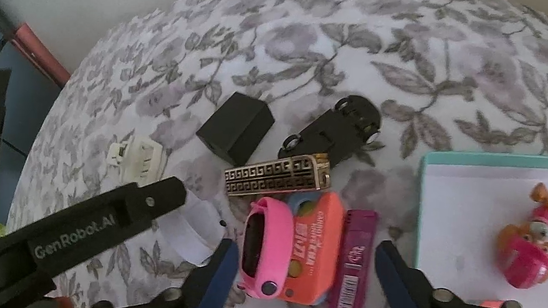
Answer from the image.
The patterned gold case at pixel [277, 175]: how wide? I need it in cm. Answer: 2.0cm.
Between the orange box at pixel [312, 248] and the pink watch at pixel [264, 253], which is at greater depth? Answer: The orange box.
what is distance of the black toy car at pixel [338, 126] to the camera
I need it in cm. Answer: 16.8cm.
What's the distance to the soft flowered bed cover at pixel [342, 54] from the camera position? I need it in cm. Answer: 22.8cm.
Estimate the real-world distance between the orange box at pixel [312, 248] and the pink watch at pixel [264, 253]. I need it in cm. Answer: 3.2cm.
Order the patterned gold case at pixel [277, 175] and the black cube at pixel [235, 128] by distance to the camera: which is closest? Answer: The patterned gold case.
